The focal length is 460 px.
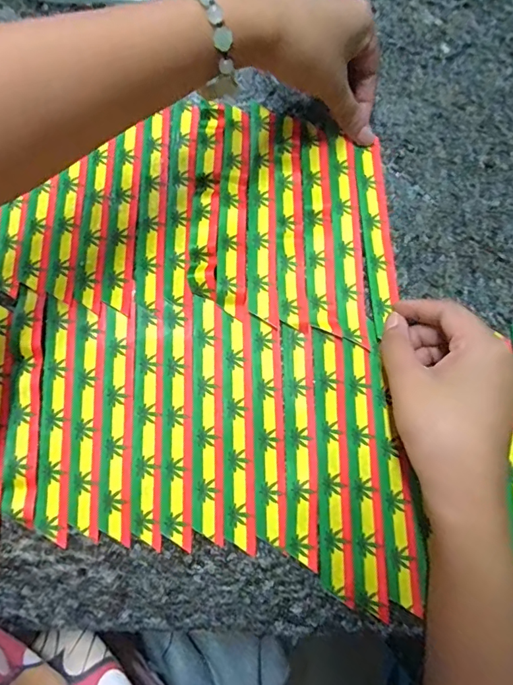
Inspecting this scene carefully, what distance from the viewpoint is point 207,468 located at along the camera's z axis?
29.1 cm

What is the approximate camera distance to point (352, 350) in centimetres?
30.9

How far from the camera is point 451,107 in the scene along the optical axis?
362mm

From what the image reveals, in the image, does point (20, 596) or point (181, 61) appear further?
point (20, 596)

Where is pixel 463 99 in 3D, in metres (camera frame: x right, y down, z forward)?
(0.165, -0.193, 0.363)

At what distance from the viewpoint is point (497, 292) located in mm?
324

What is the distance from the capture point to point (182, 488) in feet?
0.945

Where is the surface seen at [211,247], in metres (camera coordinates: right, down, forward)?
(-0.031, -0.066, 0.318)

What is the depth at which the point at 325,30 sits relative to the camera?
265 millimetres

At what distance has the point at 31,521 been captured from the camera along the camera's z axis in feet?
0.927

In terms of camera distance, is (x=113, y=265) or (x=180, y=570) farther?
(x=113, y=265)

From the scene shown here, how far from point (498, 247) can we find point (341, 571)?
0.820ft

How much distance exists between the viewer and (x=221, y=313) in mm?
314

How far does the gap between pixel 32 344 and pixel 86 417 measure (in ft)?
0.201

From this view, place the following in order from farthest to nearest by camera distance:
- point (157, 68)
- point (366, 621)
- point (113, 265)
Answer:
point (113, 265) > point (366, 621) > point (157, 68)

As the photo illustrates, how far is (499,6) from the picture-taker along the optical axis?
0.384 metres

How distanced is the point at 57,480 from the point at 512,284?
33.6 cm

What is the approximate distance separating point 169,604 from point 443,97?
0.417 metres

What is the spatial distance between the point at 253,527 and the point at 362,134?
288mm

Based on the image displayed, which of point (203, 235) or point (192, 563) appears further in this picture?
point (203, 235)

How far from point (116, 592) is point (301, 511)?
0.123m

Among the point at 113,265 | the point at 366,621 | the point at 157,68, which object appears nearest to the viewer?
the point at 157,68

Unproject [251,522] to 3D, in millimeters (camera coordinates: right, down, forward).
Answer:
(-3, 112, 284)
